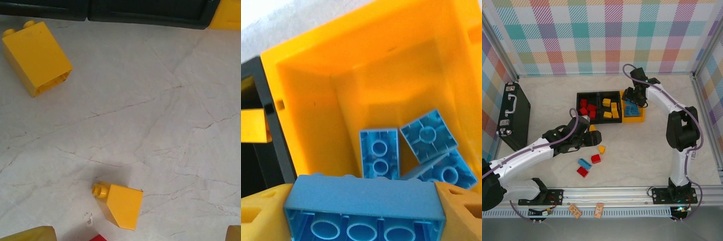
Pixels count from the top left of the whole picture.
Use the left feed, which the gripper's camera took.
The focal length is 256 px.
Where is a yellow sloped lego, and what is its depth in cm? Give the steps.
Position in the image: (119, 205)
Edges: (98, 201), (139, 210)
Span in pixels = √((139 - 98)² + (210 - 201)²) = 42 px
Real span ≈ 3.4 cm
Distance from the camera = focal length · real span / span in pixels = 256 · 3.4 / 42 = 20.7 cm
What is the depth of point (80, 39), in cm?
22.3
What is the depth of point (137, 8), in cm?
20.9
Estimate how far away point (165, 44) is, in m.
0.261
